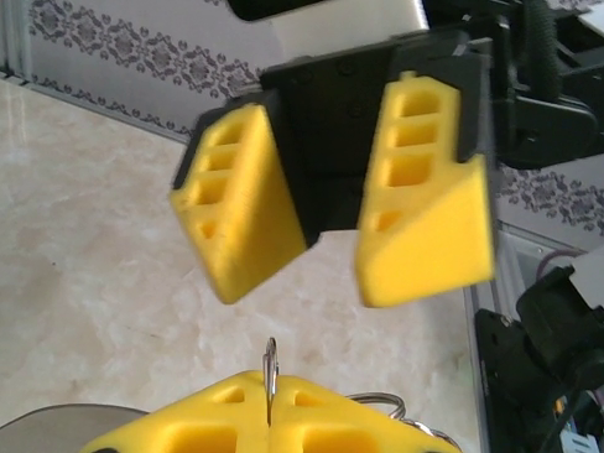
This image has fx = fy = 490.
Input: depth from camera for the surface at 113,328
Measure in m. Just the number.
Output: 0.435
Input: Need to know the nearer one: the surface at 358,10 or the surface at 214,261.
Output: surface at 214,261
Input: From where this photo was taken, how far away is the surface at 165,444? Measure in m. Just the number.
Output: 0.068
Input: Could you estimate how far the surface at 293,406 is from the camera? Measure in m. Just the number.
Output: 0.077
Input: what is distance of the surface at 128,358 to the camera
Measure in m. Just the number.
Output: 0.419
